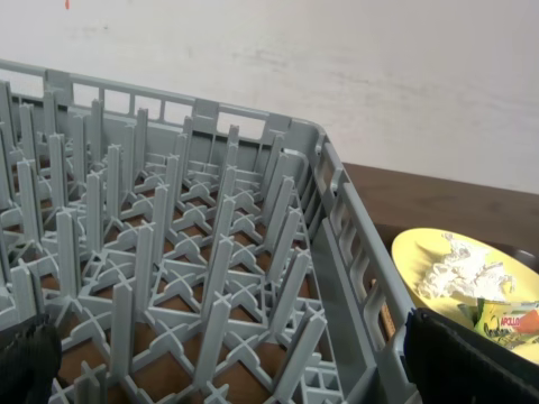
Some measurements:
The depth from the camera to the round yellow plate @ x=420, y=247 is 42.5 cm.
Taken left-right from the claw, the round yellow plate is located 22.6 cm to the right.
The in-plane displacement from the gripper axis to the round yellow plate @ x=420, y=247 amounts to 22.6 cm to the right and 16.2 cm down.
